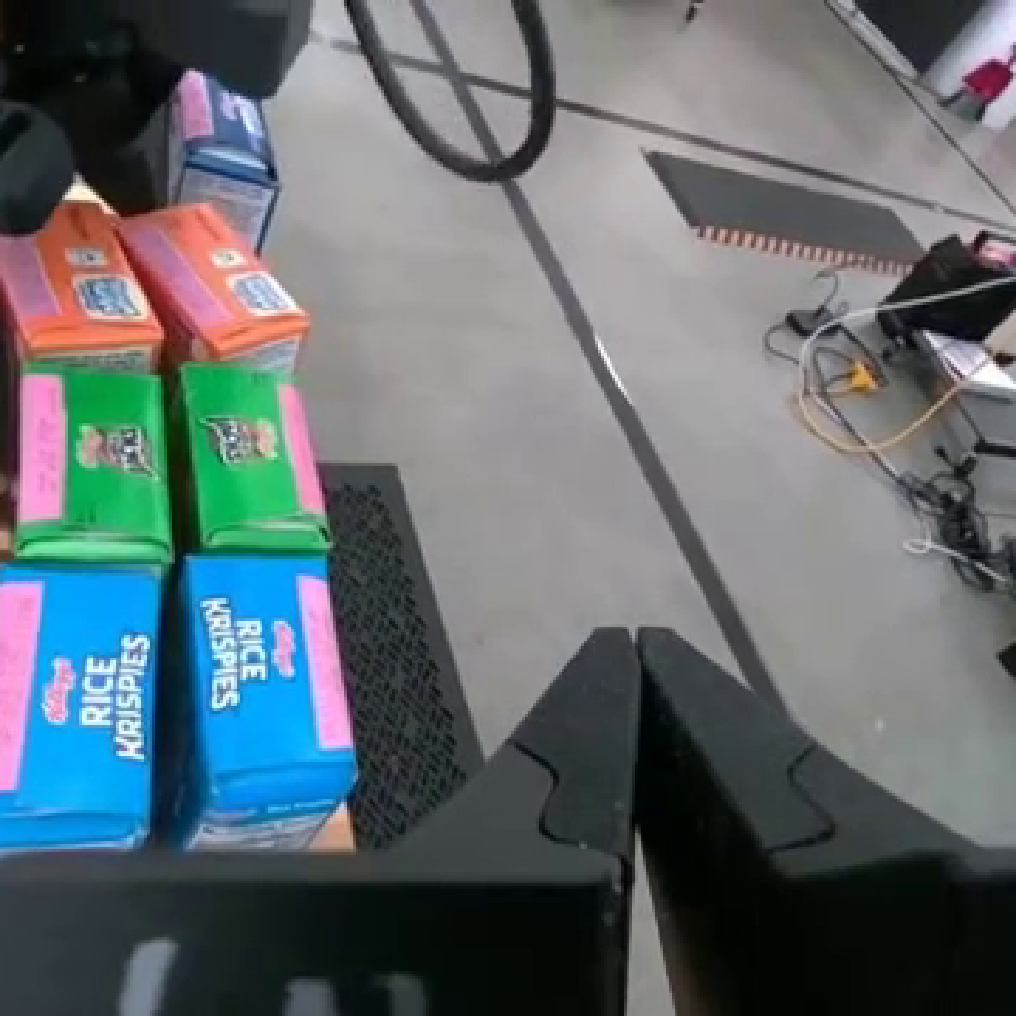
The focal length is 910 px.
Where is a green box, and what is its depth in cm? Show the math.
Position in the image: (255, 478)
Endpoints: (191, 465), (311, 452)
Apparent size = sqrt((311 - 191)**2 + (465 - 452)**2) = 121 px
Physical size ~ 3.9 cm
Depth = focal length * physical size / apparent size = 910 * 3.9 / 121 = 29.3 cm
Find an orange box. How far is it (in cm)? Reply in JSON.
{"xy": [235, 320], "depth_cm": 33.1}
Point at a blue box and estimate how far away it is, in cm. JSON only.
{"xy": [261, 763], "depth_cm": 23.4}
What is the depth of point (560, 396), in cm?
233.6
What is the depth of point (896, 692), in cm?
219.1
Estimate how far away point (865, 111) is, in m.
5.213
